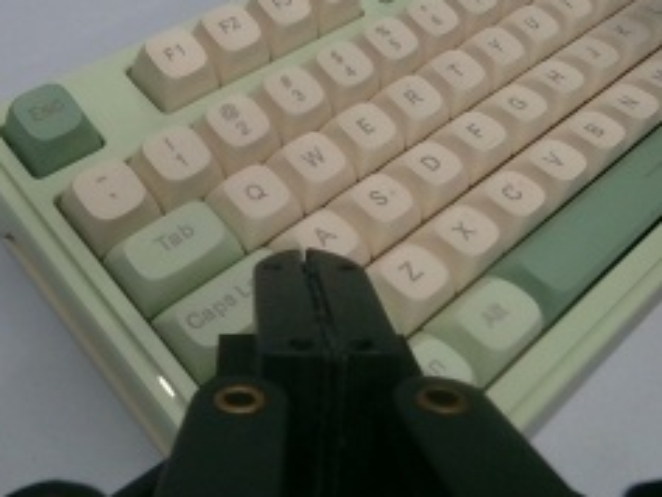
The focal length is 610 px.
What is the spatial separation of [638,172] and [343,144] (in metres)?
0.078

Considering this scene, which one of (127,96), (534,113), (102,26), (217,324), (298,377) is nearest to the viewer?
(298,377)

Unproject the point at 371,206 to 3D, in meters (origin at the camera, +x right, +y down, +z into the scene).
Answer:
(0.009, -0.010, 0.148)

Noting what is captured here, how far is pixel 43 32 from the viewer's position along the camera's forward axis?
211 millimetres

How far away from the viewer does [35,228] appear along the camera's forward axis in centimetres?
13.2

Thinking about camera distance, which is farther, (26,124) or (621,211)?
(621,211)

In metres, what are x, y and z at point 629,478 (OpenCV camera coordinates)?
(0.070, 0.055, 0.154)

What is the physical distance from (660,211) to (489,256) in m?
0.053

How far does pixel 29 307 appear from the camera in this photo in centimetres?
14.9

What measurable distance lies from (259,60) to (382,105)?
37 mm

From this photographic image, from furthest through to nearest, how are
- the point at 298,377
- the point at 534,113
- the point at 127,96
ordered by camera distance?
the point at 534,113, the point at 127,96, the point at 298,377

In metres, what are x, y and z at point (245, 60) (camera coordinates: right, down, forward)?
(-0.024, -0.052, 0.168)

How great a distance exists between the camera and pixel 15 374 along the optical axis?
0.454 feet

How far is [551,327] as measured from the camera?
5.86 inches

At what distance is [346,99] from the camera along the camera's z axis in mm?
169

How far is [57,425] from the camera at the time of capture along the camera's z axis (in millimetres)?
134

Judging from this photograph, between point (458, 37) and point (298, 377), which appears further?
point (458, 37)

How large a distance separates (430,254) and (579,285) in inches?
1.42

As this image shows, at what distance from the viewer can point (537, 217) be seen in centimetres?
16.0

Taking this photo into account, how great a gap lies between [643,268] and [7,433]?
15.9 centimetres

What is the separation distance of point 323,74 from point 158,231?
6.7 centimetres

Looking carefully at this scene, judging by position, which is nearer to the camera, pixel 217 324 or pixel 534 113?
pixel 217 324

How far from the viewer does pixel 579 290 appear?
0.500 feet
